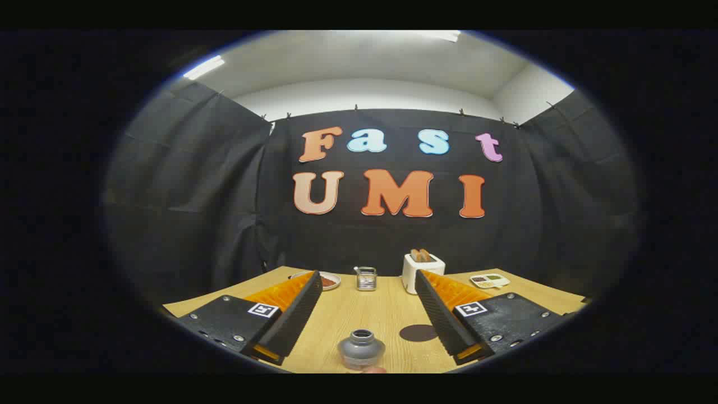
1. Distance of pixel (272, 223) relative to pixel (480, 166)?
a. 110.4 cm
b. 55.7 cm
c. 14.2 cm
d. 28.1 cm
a
2. Pick the nearer of pixel (222, 261) and pixel (272, 223).
a. pixel (272, 223)
b. pixel (222, 261)
b
3. how far apart pixel (314, 205) and pixel (341, 227)
a. 62.2 cm
b. 17.5 cm
c. 33.0 cm
d. 9.3 cm
b
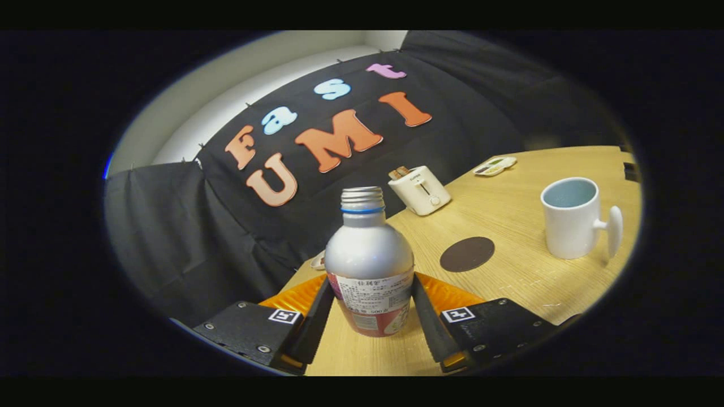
4. Distance of the aluminium juice bottle at (369, 263) relative to the wooden table at (509, 265)?
a. 33.6 cm
b. 18.9 cm
b
5. Pick the nearer of pixel (231, 141) and the aluminium juice bottle at (369, 263).
a. the aluminium juice bottle at (369, 263)
b. pixel (231, 141)
a
6. how far apart pixel (401, 107) and the white toaster at (421, 189)
a. 11.4 cm
b. 23.2 cm
c. 47.3 cm
c
